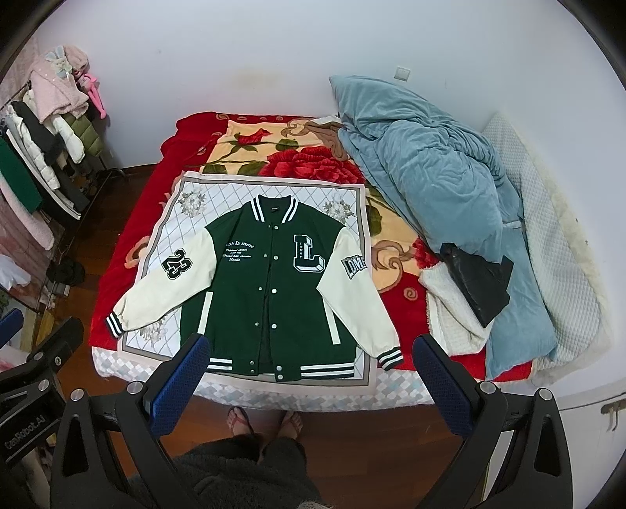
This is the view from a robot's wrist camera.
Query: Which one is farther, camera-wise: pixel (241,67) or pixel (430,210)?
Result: pixel (241,67)
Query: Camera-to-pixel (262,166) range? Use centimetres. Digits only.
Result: 106
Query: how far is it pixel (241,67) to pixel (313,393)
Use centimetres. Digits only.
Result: 159
